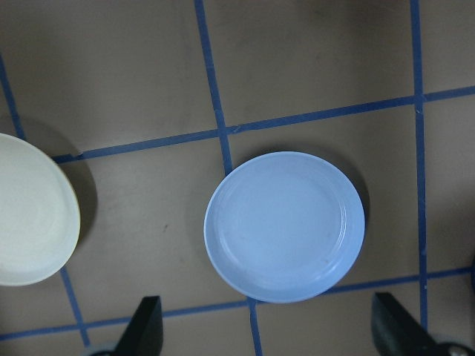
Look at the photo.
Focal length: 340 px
<question>Is 200 millimeters more than the distance from the fingertips to the blue plate seen at column 284, row 219? True or false?</question>
<answer>False</answer>
